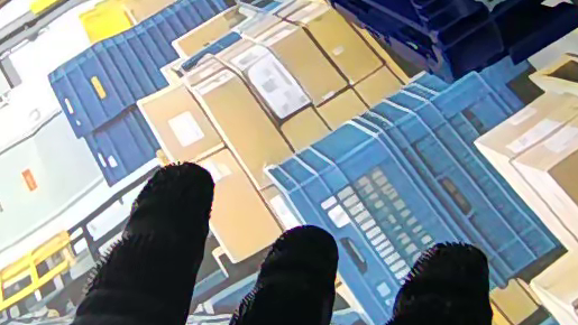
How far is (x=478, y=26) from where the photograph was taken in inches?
15.05

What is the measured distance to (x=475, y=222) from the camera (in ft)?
1.804

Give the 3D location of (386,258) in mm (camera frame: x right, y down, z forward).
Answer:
(81, 79, 545)

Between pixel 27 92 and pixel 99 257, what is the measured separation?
0.206 metres

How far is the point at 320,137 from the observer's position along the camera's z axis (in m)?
0.582

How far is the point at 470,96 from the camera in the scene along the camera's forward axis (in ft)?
1.912

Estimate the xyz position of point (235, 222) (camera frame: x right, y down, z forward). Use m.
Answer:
(-0.049, 0.052, 0.554)

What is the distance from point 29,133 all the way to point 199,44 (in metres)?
0.200

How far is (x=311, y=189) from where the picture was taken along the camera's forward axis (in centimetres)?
56.5

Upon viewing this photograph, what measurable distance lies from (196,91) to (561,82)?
34.4cm

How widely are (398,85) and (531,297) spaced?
0.212 meters

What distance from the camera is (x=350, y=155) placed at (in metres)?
0.574

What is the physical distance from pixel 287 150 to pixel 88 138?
204 millimetres

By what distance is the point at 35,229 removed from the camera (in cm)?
59.0

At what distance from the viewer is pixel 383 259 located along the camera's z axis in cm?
54.4

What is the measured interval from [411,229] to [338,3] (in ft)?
0.717

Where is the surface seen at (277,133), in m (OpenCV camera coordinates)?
(-0.012, -0.029, 0.586)

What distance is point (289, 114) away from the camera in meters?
0.594
